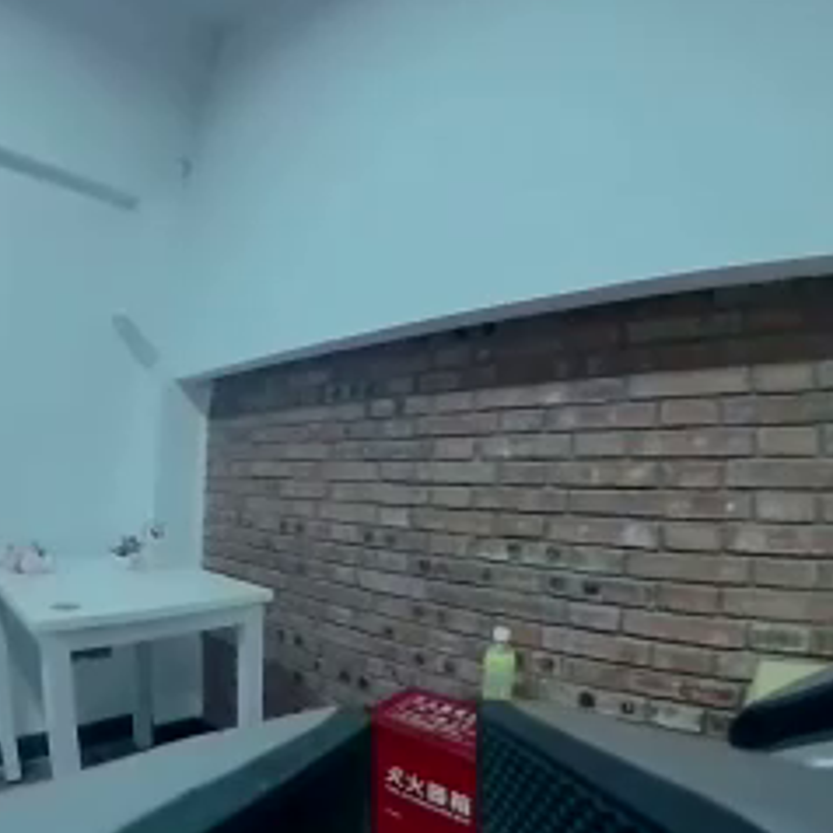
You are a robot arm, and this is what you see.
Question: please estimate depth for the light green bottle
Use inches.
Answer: Estimated at 39.8 in.

